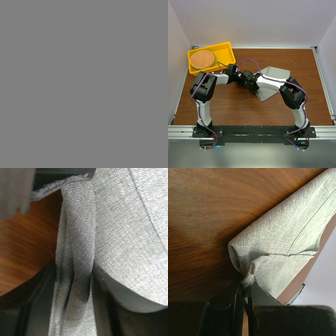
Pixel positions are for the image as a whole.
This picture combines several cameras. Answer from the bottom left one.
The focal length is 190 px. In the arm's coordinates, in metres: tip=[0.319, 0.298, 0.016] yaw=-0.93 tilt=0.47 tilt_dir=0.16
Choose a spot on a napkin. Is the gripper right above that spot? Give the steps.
Napkin: at (147, 211)
Where the gripper would land: (71, 266)
Error right in the image ≈ 0.059 m
Error up in the image ≈ 0.041 m
Image right, in the arm's axes = (cos(yaw), sin(yaw)) = (cos(-0.93), sin(-0.93)) = (0.598, -0.802)
Image up, in the arm's axes = (-sin(yaw), cos(yaw)) = (0.802, 0.598)
Move = error right × image right + error up × image up = 0.059 × (0.598, -0.802) + 0.041 × (0.802, 0.598) = (0.068, -0.023) m
New position = tip + move = (0.319, 0.298) + (0.068, -0.023) = (0.387, 0.275) m
Length of the move = √(0.068² + (-0.023)²) = 0.072 m
Lined up (within 0.02 m)? 0.072 ≥ 0.02, so no
